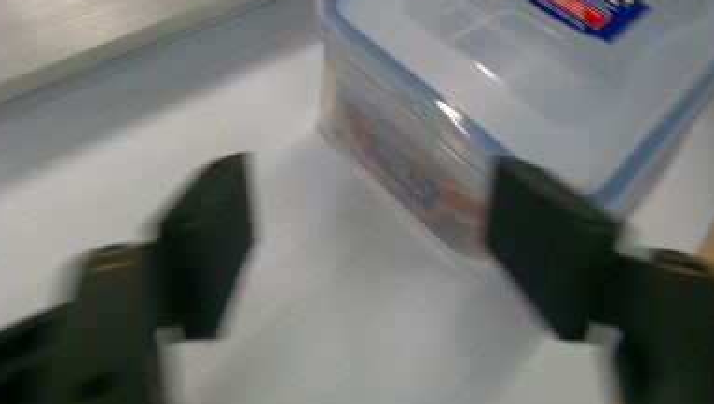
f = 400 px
how far the container @ (526, 90) from the spot at pixel (336, 332)
0.109 m
Is the spot at pixel (625, 341) or the container @ (526, 90) the nearer one?
the spot at pixel (625, 341)
Distance of the spot at pixel (330, 254) relative to the spot at pixel (623, 23)?
0.150 m
I'd like the distance from the camera to the spot at pixel (623, 23).
0.163 m
